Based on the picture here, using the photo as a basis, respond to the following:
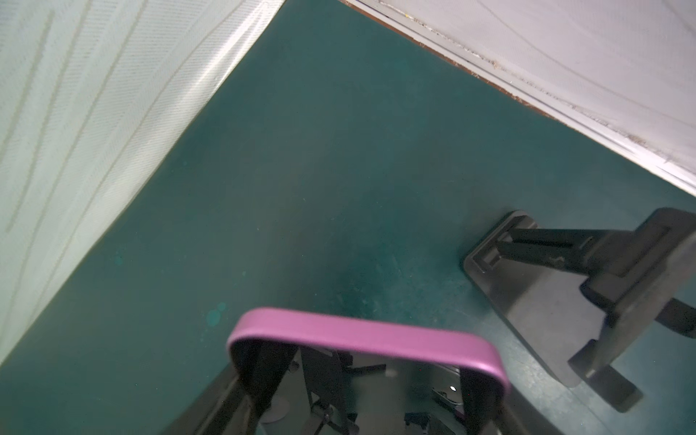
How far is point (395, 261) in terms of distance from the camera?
212 millimetres

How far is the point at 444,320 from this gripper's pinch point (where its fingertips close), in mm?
132

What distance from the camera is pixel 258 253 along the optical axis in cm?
22.2

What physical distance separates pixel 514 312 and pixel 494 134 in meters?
0.144

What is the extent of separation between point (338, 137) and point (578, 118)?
269 millimetres

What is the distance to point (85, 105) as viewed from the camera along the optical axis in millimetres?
187

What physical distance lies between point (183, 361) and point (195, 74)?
0.252 metres

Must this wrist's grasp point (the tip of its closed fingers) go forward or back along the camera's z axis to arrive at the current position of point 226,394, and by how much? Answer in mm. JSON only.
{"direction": "back", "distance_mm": 31}

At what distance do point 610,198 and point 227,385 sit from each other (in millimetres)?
292

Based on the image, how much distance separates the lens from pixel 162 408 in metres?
0.204

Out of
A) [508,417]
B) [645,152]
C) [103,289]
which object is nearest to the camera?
[508,417]

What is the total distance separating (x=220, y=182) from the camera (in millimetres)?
237

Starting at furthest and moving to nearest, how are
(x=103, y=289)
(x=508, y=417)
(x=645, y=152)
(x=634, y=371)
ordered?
1. (x=645, y=152)
2. (x=103, y=289)
3. (x=634, y=371)
4. (x=508, y=417)

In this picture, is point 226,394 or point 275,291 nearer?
point 226,394

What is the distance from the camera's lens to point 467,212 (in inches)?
8.46

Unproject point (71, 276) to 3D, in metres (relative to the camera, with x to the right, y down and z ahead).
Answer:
(-0.272, 0.059, 0.231)

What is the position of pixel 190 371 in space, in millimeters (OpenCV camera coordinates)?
(-145, 129, 208)

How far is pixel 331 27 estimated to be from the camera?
0.258 meters

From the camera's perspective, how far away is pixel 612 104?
9.75 inches

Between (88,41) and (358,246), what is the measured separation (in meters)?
0.240

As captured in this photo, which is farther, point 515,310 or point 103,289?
point 103,289

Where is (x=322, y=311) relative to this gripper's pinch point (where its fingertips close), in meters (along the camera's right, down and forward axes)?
(-0.031, 0.031, 0.115)

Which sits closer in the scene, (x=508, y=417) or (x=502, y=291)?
(x=508, y=417)

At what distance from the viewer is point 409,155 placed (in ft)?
0.747

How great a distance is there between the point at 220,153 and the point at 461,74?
24.7 cm

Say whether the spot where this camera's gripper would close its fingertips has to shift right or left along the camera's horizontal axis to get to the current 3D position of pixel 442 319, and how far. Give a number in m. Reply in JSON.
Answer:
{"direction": "right", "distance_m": 0.068}

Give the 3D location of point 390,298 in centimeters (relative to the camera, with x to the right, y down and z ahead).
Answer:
(2.6, 7.1, 20.7)
